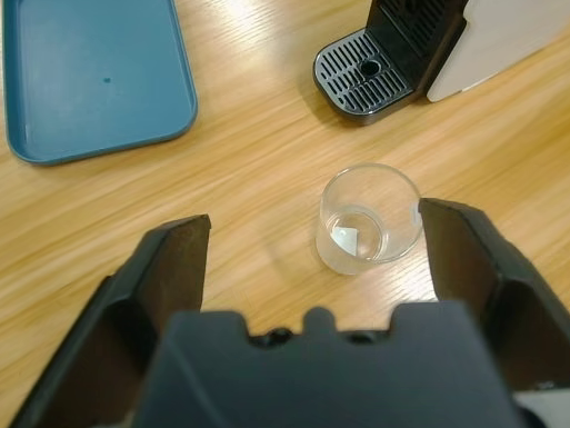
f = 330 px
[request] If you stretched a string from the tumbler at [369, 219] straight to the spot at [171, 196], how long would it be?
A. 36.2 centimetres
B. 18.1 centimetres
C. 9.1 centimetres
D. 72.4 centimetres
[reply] B.
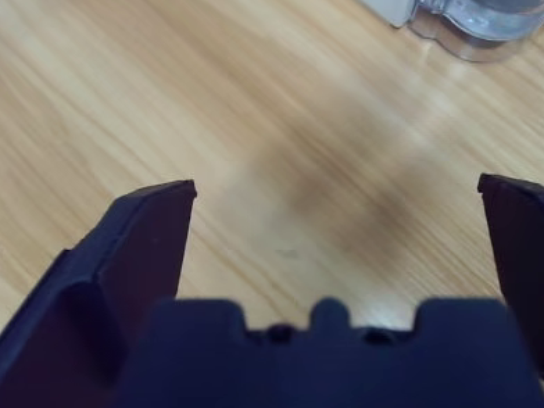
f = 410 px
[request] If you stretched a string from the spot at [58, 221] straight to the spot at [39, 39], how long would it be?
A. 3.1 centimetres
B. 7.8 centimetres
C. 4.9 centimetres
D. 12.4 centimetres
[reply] D.
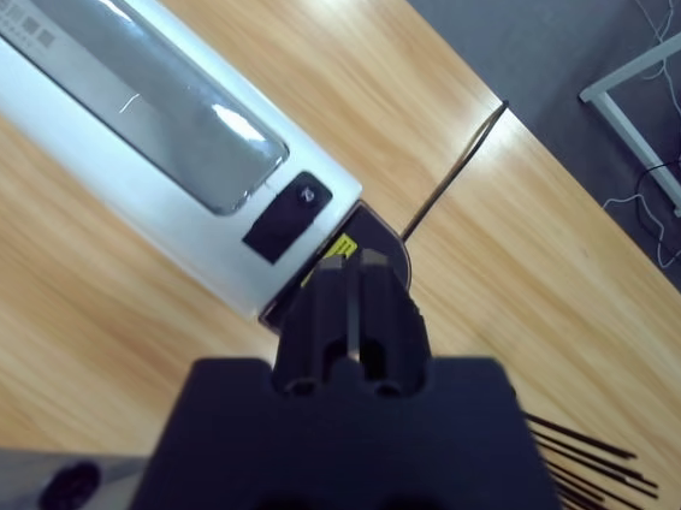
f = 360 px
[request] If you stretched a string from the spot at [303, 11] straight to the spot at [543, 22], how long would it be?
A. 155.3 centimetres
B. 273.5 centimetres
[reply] A.
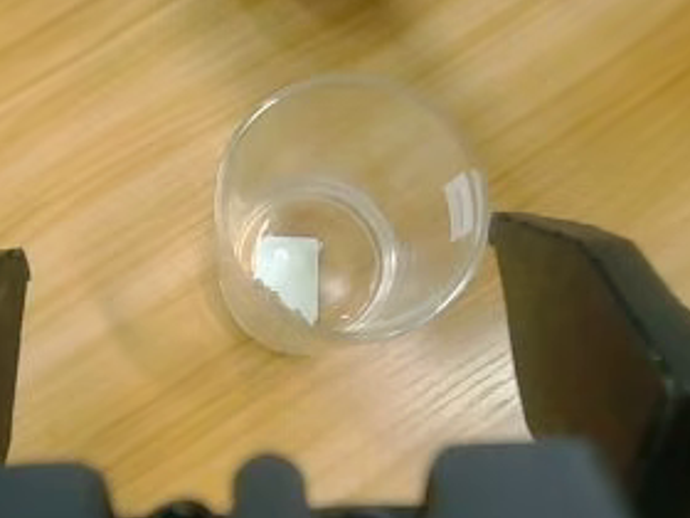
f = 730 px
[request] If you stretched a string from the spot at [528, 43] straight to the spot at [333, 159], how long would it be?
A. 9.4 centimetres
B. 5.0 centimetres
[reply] A.
